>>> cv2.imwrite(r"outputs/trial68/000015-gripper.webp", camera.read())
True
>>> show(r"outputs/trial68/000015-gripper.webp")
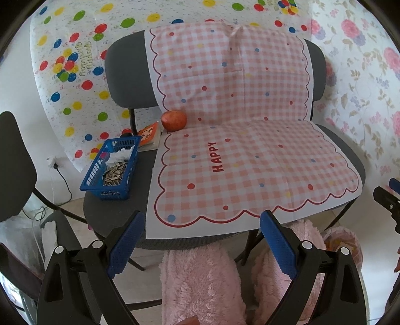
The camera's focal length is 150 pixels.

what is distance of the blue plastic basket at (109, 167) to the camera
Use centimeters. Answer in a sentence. The estimated depth of the blue plastic basket at (109, 167) from the camera is 32.4 centimeters.
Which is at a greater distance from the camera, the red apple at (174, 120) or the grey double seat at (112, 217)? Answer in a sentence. Comparing the red apple at (174, 120) with the grey double seat at (112, 217), the object at greater depth is the red apple.
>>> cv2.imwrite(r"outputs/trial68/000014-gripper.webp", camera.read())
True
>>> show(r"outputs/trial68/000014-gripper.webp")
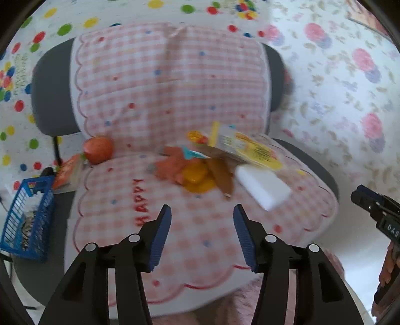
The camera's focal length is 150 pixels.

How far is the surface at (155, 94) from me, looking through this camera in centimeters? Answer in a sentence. The surface at (155, 94) has a depth from the camera of 31.8 centimeters.
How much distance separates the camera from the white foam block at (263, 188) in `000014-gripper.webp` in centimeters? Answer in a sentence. The camera is separated from the white foam block at (263, 188) in `000014-gripper.webp` by 25.4 centimeters.
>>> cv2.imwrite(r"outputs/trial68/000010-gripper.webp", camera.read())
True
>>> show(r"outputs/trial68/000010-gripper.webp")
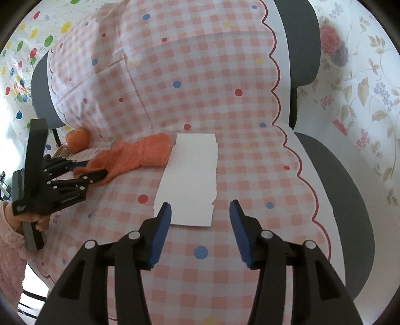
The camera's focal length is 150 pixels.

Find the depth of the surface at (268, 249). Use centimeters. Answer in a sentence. The surface at (268, 249) is at a depth of 6.3 centimeters.
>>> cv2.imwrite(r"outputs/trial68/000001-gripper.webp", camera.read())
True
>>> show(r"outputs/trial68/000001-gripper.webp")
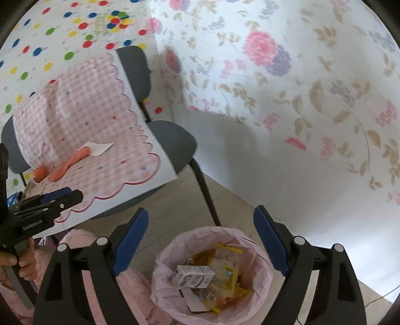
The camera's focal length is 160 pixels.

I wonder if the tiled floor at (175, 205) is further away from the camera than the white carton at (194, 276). yes
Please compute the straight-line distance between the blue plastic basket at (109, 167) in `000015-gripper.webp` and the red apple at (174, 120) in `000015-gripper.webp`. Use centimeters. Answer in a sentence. Between the blue plastic basket at (109, 167) in `000015-gripper.webp` and the red apple at (174, 120) in `000015-gripper.webp`, the distance is 23.3 centimeters.
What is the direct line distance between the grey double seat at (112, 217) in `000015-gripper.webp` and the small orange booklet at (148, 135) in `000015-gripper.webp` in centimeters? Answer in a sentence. The distance separating the grey double seat at (112, 217) in `000015-gripper.webp` and the small orange booklet at (148, 135) in `000015-gripper.webp` is roughly 25.1 centimeters.
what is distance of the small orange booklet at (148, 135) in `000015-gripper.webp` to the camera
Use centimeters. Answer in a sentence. The distance from the camera to the small orange booklet at (148, 135) in `000015-gripper.webp` comes out to 41.8 centimeters.
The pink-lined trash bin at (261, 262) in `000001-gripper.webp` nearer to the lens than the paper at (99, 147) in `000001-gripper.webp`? yes
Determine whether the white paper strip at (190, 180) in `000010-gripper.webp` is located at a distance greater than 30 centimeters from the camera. no
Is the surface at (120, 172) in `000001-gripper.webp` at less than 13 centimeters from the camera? no
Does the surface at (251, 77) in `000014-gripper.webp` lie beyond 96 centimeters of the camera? no
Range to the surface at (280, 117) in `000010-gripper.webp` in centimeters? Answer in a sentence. Relative to the camera, the surface at (280, 117) in `000010-gripper.webp` sits at a depth of 27.1 centimeters.
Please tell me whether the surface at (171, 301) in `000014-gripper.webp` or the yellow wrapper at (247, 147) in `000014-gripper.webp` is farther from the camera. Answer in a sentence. Comparing the yellow wrapper at (247, 147) in `000014-gripper.webp` and the surface at (171, 301) in `000014-gripper.webp`, the more distant object is the yellow wrapper at (247, 147) in `000014-gripper.webp`.
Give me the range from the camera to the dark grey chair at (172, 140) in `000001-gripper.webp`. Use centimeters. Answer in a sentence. The distance between the lens and the dark grey chair at (172, 140) in `000001-gripper.webp` is 37.7 centimeters.
